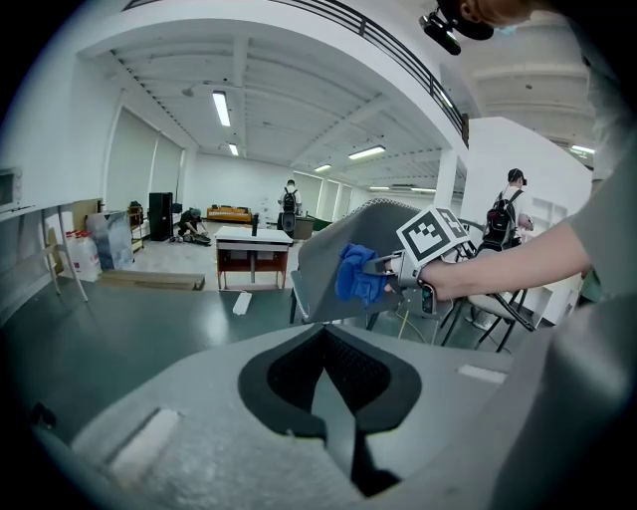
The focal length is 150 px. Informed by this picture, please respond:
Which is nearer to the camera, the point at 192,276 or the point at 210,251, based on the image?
the point at 192,276

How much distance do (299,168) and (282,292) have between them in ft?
16.004

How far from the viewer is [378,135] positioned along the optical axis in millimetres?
2629

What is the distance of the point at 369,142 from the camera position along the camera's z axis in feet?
9.937

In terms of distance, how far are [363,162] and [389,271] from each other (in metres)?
5.282

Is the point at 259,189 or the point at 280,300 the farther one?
the point at 259,189

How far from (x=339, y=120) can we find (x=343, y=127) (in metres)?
0.155

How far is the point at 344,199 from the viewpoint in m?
5.372

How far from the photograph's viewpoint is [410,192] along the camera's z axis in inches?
195.99

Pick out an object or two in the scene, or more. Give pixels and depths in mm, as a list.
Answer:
- cloth [355,277]: 340 mm

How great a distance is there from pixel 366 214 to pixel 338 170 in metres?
5.407

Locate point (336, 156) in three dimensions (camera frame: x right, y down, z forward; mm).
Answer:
(532, -3137, 4419)

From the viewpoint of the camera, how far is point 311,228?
4.226 m

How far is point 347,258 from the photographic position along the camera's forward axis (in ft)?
1.026

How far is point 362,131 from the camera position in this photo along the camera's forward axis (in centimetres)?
247.7

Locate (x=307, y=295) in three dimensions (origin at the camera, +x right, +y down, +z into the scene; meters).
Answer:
(-0.039, 0.123, 0.427)

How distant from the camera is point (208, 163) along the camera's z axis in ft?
13.025

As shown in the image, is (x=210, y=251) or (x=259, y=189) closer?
(x=210, y=251)
